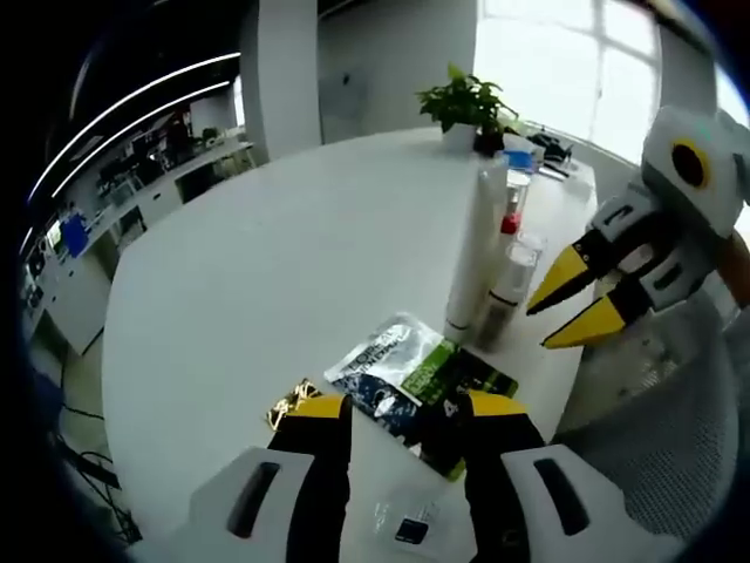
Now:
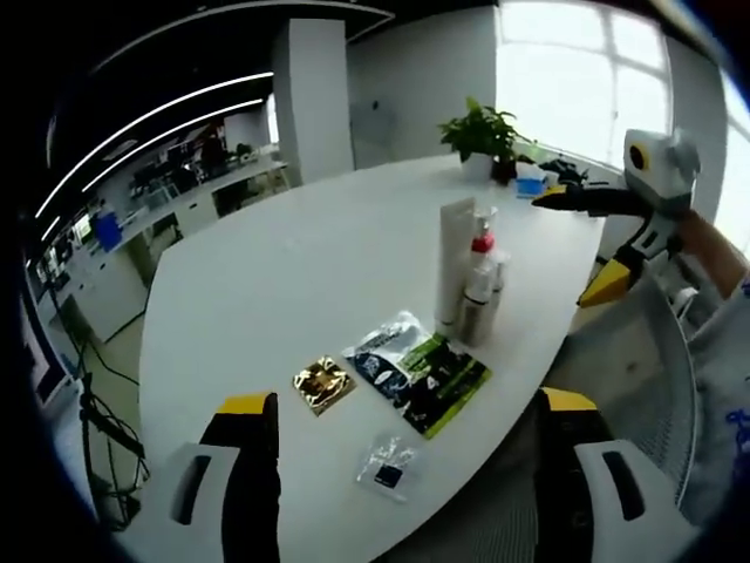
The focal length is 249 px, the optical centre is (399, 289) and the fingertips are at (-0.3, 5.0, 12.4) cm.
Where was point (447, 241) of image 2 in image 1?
[478, 220]
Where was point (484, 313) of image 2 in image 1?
[514, 316]
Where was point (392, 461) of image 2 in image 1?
[414, 513]
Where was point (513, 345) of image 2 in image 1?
[538, 349]
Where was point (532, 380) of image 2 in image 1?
[561, 394]
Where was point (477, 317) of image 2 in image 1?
[505, 320]
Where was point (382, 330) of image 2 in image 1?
[375, 338]
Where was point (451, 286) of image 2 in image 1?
[474, 280]
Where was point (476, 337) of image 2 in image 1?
[500, 344]
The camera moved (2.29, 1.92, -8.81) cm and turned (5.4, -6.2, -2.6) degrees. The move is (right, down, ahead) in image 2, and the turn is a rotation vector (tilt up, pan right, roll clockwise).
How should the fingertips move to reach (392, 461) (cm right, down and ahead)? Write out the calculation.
Same point in image 1: (414, 513)
Lens distortion: too large to triangulate
Depth ≈ 20.7 cm
Right of the camera ≈ -0.6 cm
Down from the camera ≈ 17.3 cm
From the fingertips = (right, down, depth) − fingertips = (-0.6, 17.3, 20.7) − (-0.3, 5.0, 12.4) = (-0.3, 12.3, 8.3) cm
Would closing now pinch that exact spot? no
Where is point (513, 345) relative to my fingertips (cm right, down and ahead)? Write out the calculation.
Same point in image 1: (538, 349)
Lens distortion: too large to triangulate
Depth ≈ 31.2 cm
Right of the camera ≈ 15.8 cm
Down from the camera ≈ 7.8 cm
From the fingertips = (right, down, depth) − fingertips = (15.8, 7.8, 31.2) − (-0.3, 5.0, 12.4) = (16.1, 2.8, 18.8) cm
Would closing now pinch that exact spot? no
